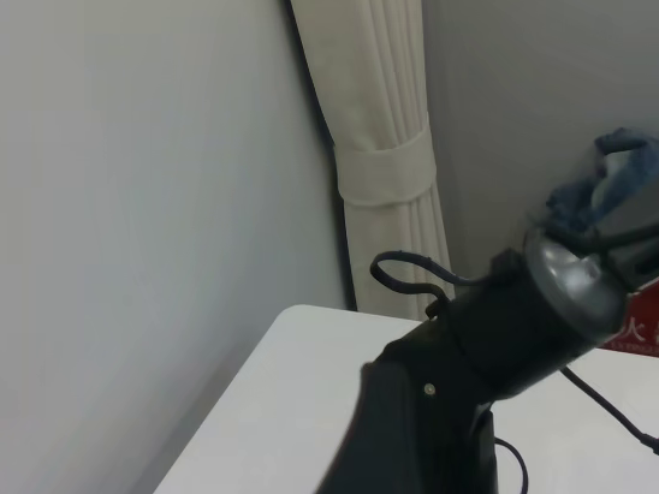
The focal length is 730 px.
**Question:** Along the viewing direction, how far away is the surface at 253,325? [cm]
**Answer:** ~140.8 cm

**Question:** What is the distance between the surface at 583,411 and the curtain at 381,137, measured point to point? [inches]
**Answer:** ~30.5 in

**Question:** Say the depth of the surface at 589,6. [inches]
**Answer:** ~58.8 in

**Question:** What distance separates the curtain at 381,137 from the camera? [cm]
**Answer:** ~152.5 cm

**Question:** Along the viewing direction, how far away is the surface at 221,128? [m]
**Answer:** ~1.216 m

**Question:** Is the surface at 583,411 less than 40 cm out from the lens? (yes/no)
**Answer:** No

